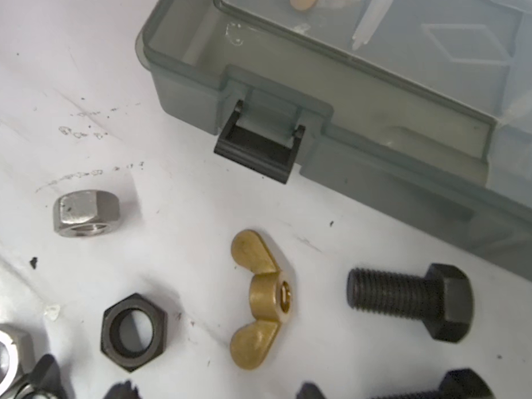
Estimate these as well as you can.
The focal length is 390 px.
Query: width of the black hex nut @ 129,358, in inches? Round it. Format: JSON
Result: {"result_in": 1}
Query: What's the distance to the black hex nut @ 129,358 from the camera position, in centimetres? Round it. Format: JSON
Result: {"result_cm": 14}
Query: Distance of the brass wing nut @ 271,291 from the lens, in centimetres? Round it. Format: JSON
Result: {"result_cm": 14}
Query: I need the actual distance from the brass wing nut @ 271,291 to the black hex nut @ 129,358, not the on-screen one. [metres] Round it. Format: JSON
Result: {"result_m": 0.06}
